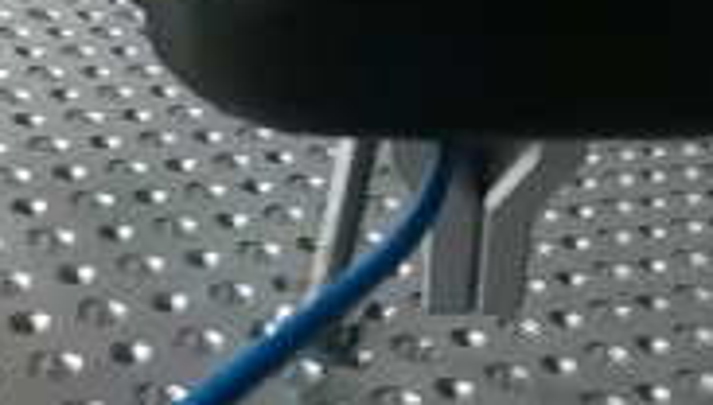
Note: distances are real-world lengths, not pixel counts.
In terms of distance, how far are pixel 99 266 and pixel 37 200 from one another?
0.030 meters

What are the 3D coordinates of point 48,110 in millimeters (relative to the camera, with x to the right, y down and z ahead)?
(-79, -24, 308)

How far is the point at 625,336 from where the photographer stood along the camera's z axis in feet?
0.866

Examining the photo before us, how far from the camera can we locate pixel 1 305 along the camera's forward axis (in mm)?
227

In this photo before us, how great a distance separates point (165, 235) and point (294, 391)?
0.060 metres

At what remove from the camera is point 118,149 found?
0.972 ft

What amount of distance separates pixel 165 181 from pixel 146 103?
0.045 metres

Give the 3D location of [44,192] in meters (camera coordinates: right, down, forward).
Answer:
(-0.070, -0.002, 0.269)

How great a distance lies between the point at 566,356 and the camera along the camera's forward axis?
251mm

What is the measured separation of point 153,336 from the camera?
228 millimetres

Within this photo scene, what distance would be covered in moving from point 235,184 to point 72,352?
0.083 m

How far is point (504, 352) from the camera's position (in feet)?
0.814

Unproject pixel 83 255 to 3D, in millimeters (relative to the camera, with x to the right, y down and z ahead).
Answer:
(-57, 11, 249)

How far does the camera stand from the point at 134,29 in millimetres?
371

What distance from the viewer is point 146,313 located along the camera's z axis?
0.770ft

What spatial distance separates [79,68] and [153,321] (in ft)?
0.415

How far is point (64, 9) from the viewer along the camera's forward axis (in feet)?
1.225
